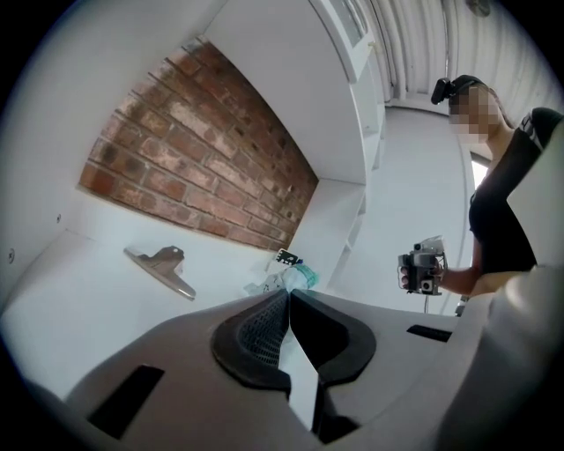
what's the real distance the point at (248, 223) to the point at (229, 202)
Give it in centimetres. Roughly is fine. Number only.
12
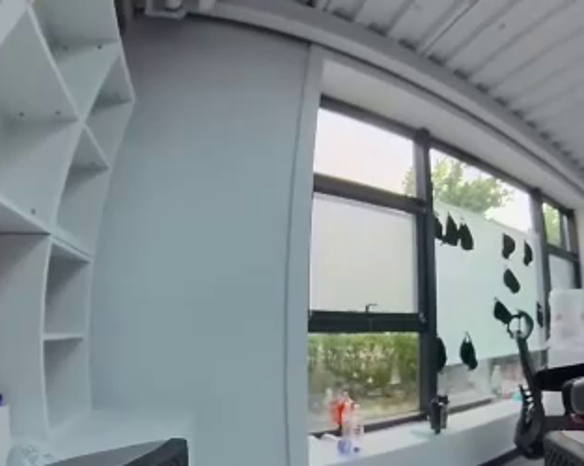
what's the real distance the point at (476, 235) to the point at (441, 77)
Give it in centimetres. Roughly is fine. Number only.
129
